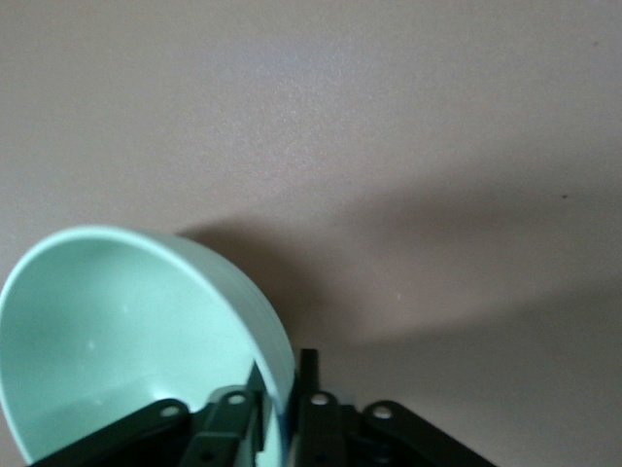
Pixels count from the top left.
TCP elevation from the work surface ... 2.1 centimeters
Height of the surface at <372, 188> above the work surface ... 0.0 centimeters
